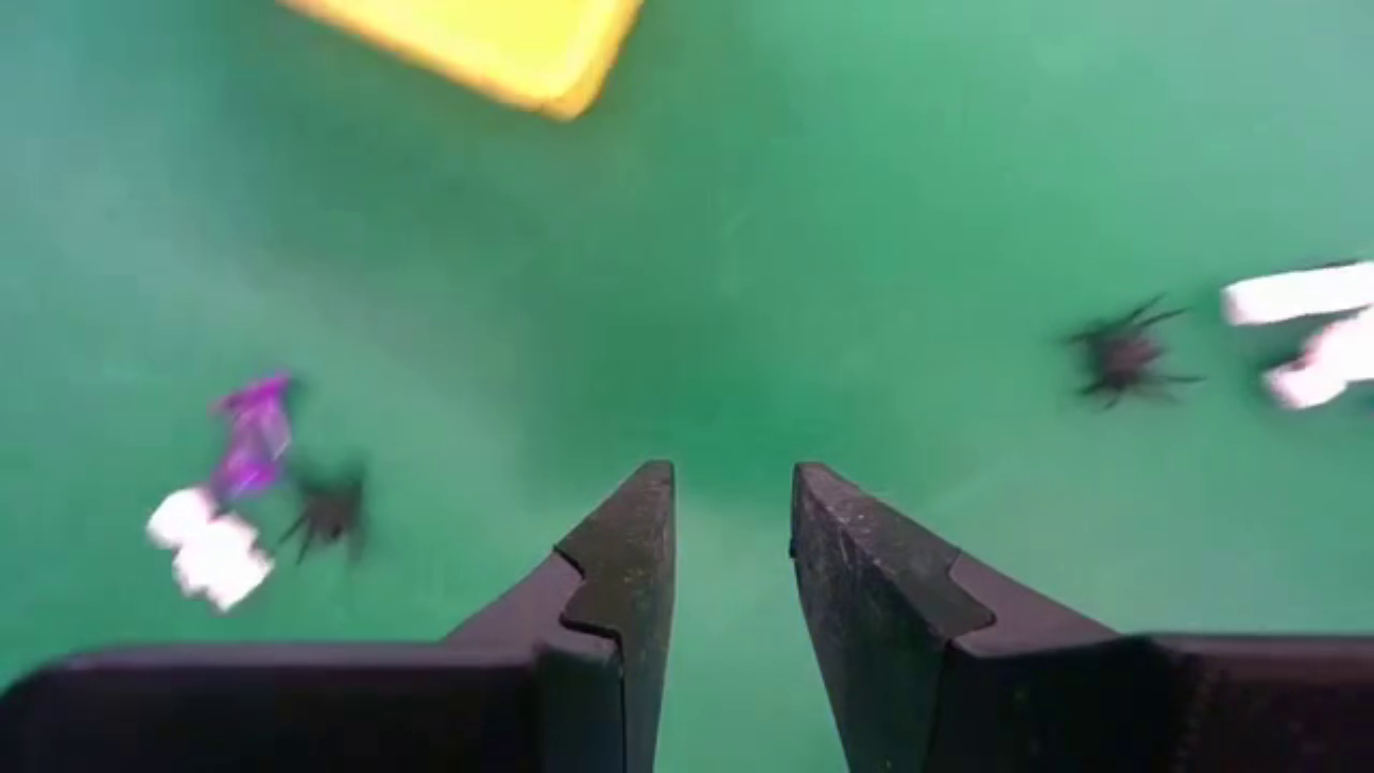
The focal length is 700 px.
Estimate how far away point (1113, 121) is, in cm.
19.1
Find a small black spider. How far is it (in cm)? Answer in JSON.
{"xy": [1123, 351], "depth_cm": 19.2}
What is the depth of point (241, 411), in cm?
20.7
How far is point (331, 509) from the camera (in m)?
0.206
